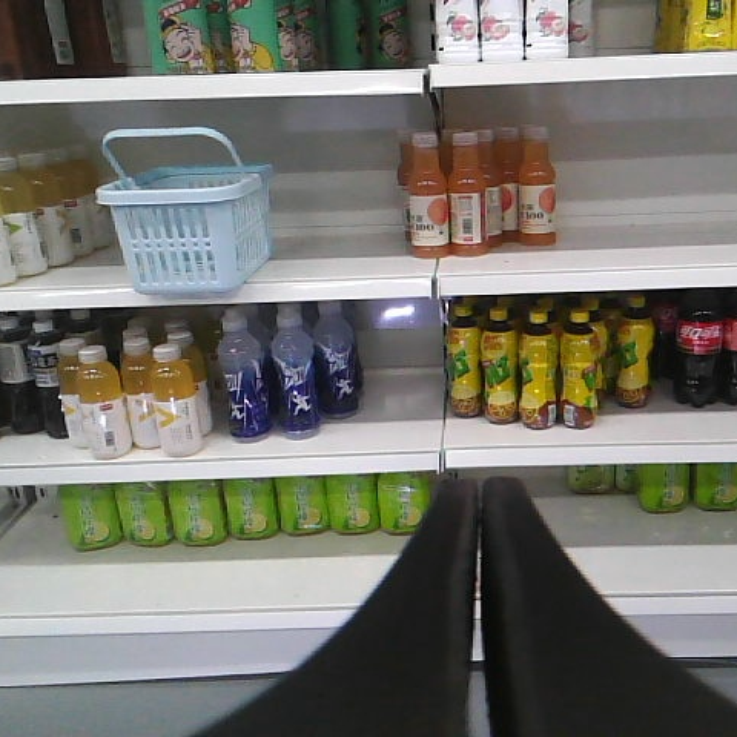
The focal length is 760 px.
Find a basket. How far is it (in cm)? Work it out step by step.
Location: (192, 223)
Opposite edges: (111, 211), (269, 211)
Apparent span = 269 - 111 = 158 px
Physical span: about 23.8 cm
Distance from the camera = focal length * physical span / apparent span = 760 * 23.8 / 158 = 114.5 cm
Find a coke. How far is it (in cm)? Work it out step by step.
Location: (700, 313)
Opposite edges: (675, 347), (720, 349)
Apparent span = sqrt((720 - 675)^2 + (349 - 347)^2) = 45 px
Physical span: about 7.5 cm
Distance from the camera = focal length * physical span / apparent span = 760 * 7.5 / 45 = 126.7 cm
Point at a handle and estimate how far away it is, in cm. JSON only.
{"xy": [117, 134], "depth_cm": 102.8}
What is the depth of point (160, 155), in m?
1.421
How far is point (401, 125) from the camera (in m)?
1.411
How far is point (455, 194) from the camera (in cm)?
122.3
